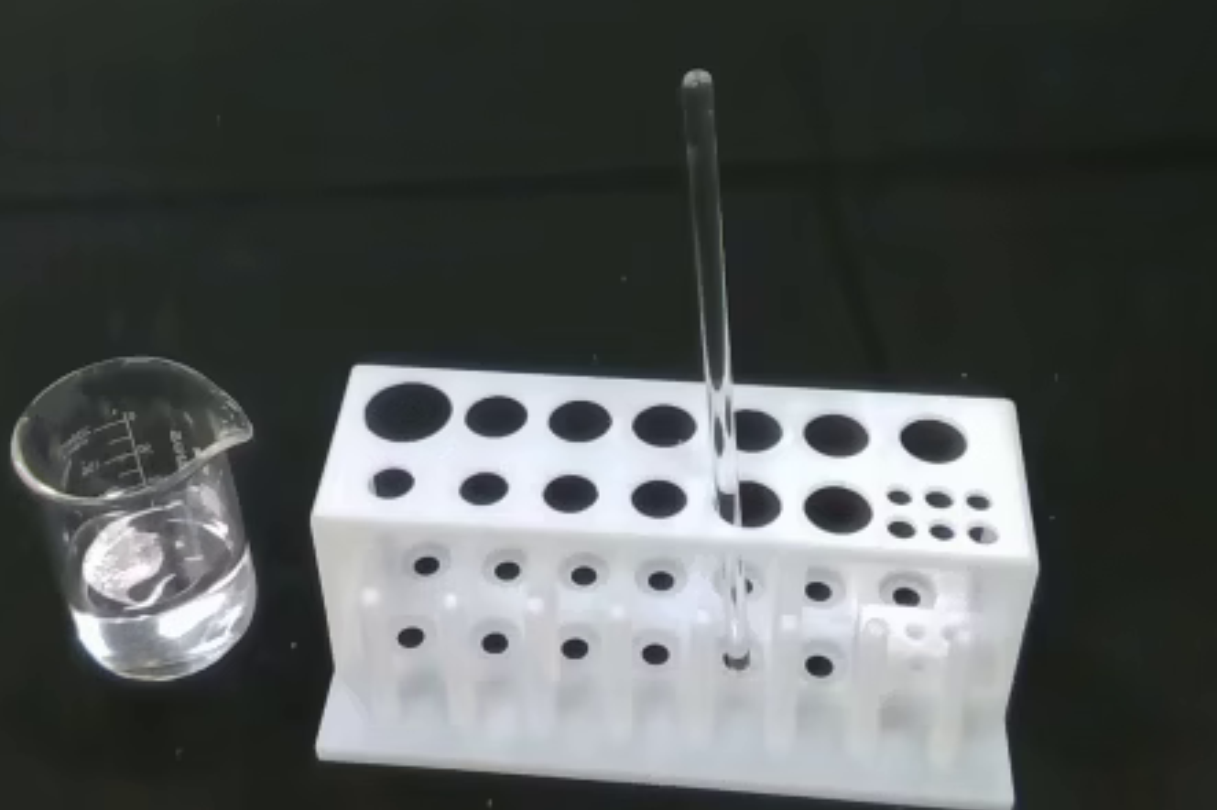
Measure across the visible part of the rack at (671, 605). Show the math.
Actual size ≈ 22.6 cm
Edge pixels: (311, 510), (1037, 566)
Size in pixels = √((1037 - 311)² + (566 - 510)²) = 728 px
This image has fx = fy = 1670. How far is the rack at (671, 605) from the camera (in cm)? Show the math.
Distance = focal length · actual size / size in pixels = 1670 · 22.6 / 728 = 51.8 cm
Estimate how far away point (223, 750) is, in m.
0.57
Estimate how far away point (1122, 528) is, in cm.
63.4
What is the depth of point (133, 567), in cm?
56.1
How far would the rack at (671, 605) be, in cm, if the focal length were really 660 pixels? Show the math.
Distance = focal length · actual size / size in pixels = 660 · 22.6 / 728 = 20.5 cm
